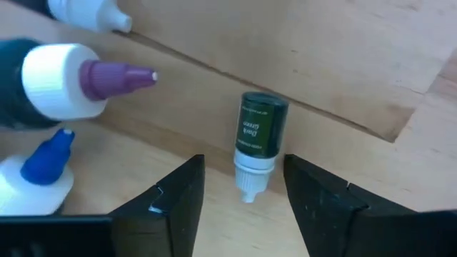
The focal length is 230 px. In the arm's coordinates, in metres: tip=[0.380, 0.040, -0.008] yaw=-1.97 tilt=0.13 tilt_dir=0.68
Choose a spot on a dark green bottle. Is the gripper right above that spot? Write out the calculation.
Dark green bottle: at (261, 128)
Where the gripper would land: (250, 167)
Error right in the picture ≈ 0.003 m
Error up in the picture ≈ 0.024 m
Picture right, in the arm's axes = (cos(yaw), sin(yaw)) = (cos(-1.97), sin(-1.97)) = (-0.389, -0.921)
Picture up, in the arm's axes = (-sin(yaw), cos(yaw)) = (0.921, -0.389)
Move = error right × picture right + error up × picture up = 0.003 × (-0.389, -0.921) + 0.024 × (0.921, -0.389) = (0.021, -0.012) m
Goal = tip + move = (0.380, 0.040) + (0.021, -0.012) = (0.401, 0.028) m
Distance to move = √(0.021² + (-0.012)²) = 0.024 m
Lined up (within 0.02 m)? 0.024 ≥ 0.02, so no
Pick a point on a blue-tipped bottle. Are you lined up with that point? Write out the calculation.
Blue-tipped bottle: at (43, 168)
Where the gripper would land: (250, 167)
Error right in the picture ≈ -0.082 m
Error up in the picture ≈ 0.008 m
Picture right, in the arm's axes = (cos(yaw), sin(yaw)) = (cos(-1.97), sin(-1.97)) = (-0.389, -0.921)
Picture up, in the arm's axes = (-sin(yaw), cos(yaw)) = (0.921, -0.389)
Move = error right × picture right + error up × picture up = -0.082 × (-0.389, -0.921) + 0.008 × (0.921, -0.389) = (0.039, 0.072) m
Goal = tip + move = (0.380, 0.040) + (0.039, 0.072) = (0.419, 0.112) m
Distance to move = √(0.039² + 0.072²) = 0.082 m
Lined up (within 0.02 m)? 0.082 ≥ 0.02, so no
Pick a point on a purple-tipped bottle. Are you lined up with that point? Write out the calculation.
Purple-tipped bottle: at (63, 81)
Where the gripper would land: (250, 167)
Error right in the picture ≈ -0.064 m
Error up in the picture ≈ 0.041 m
Picture right, in the arm's axes = (cos(yaw), sin(yaw)) = (cos(-1.97), sin(-1.97)) = (-0.389, -0.921)
Picture up, in the arm's axes = (-sin(yaw), cos(yaw)) = (0.921, -0.389)
Move = error right × picture right + error up × picture up = -0.064 × (-0.389, -0.921) + 0.041 × (0.921, -0.389) = (0.063, 0.043) m
Goal = tip + move = (0.380, 0.040) + (0.063, 0.043) = (0.443, 0.083) m
Distance to move = √(0.063² + 0.043²) = 0.076 m
Lined up (within 0.02 m)? 0.076 ≥ 0.02, so no
